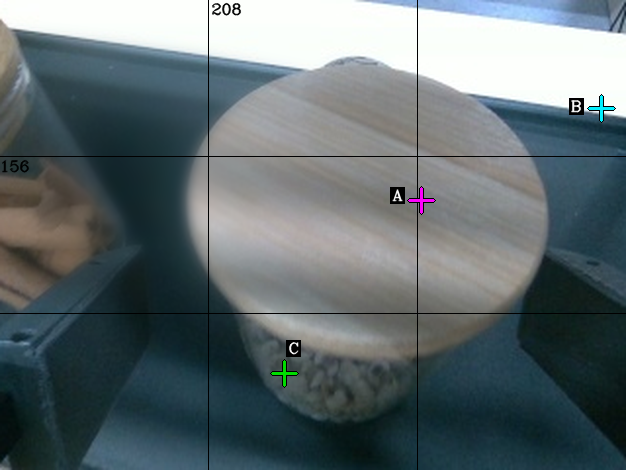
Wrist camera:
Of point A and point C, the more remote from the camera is point C.
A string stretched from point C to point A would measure 6.3 cm.
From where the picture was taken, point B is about 23.1 cm away.
